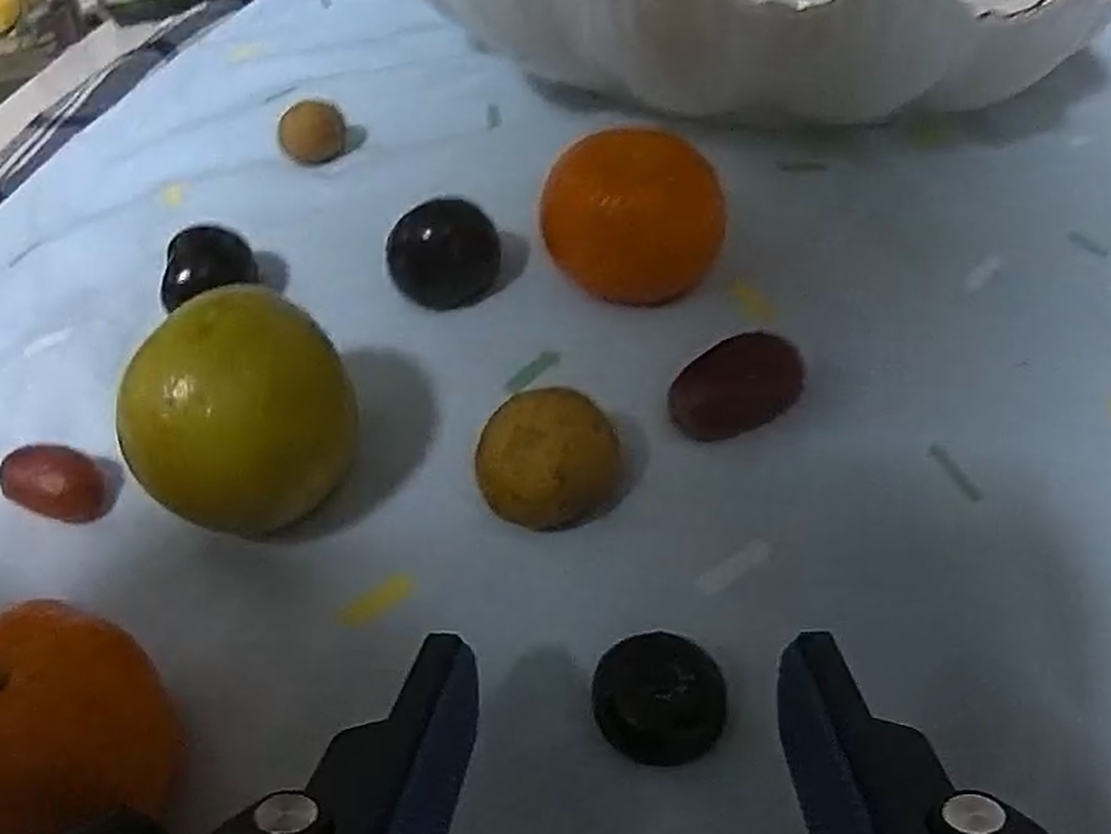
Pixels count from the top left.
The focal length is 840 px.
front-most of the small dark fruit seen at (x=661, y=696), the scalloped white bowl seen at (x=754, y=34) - the small dark fruit
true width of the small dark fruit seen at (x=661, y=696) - 2.2 centimetres
